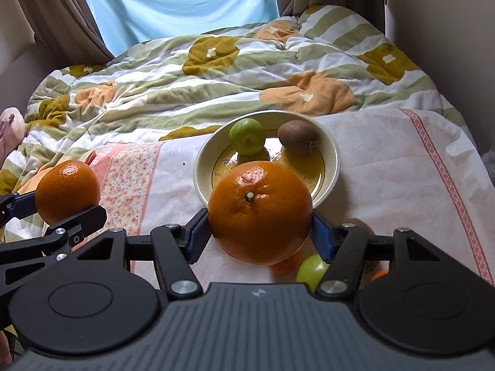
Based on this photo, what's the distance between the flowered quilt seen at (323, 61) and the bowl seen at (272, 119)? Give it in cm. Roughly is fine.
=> 54 cm
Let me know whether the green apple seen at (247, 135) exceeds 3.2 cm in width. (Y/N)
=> Y
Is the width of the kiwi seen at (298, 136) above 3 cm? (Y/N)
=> Y
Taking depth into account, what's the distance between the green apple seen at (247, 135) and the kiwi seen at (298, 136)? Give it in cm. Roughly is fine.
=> 7 cm
